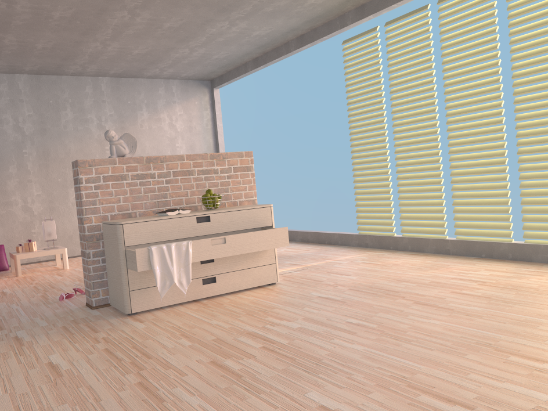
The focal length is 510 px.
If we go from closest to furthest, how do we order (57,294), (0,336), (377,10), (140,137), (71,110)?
(0,336)
(57,294)
(377,10)
(71,110)
(140,137)

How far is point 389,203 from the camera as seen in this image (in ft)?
16.9

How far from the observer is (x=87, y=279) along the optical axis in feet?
12.1

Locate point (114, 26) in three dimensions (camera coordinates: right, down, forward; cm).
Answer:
(-160, -179, 515)

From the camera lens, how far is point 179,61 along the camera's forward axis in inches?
267

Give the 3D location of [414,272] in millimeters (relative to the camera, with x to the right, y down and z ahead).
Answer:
(1069, 509, 3902)

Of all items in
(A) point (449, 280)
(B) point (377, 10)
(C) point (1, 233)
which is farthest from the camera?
(C) point (1, 233)

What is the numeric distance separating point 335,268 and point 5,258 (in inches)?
168

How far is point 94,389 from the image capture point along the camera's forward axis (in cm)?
211

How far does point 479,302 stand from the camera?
2.90m

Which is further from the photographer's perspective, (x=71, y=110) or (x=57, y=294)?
(x=71, y=110)

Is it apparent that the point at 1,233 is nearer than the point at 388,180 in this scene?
No

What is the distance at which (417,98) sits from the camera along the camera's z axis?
185 inches

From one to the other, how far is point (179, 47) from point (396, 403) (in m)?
5.28

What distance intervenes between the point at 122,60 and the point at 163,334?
4.59 metres

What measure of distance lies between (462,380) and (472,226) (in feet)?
8.87

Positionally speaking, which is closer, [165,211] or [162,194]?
[165,211]

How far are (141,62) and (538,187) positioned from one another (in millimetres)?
4964

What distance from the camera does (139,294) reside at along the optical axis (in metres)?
3.35

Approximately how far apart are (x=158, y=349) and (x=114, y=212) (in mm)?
1456

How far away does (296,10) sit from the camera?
5129 millimetres

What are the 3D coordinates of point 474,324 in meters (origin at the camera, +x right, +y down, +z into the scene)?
(0.98, 0.58, 2.50)

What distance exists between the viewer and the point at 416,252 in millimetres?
4825
